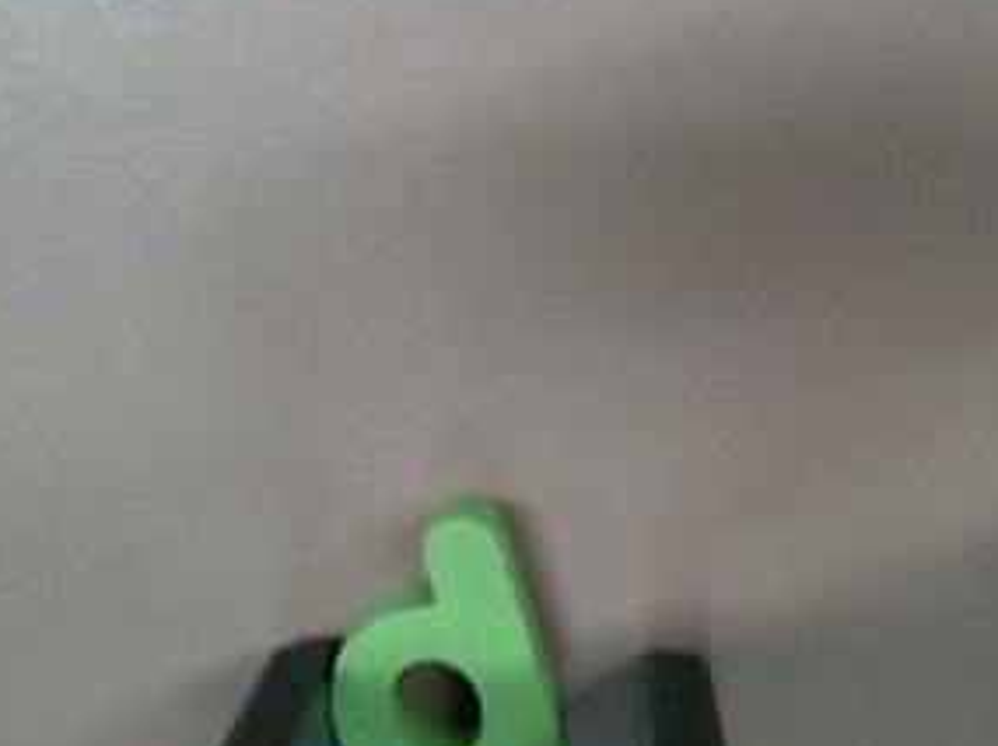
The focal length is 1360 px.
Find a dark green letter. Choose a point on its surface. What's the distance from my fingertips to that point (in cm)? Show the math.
Where the fingertips would meet: pixel (490, 733), depth: about 16.4 cm
Dark green letter: pixel (446, 660), depth: about 14.6 cm
Forward = object depth - fingertip depth = 14.6 - 16.4 = -1.8 cm
Right of the fingertips: about -0.4 cm
Down from the fingertips: about -1.4 cm
Straight-line distance = sqrt(forward^2 + right^2 + down^2) = sqrt((-1.8)^2 + (-0.4)^2 + (-1.4)^2) = 2.3 cm
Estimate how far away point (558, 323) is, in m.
0.150
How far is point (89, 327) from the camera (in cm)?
15.3
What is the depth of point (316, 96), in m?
0.147
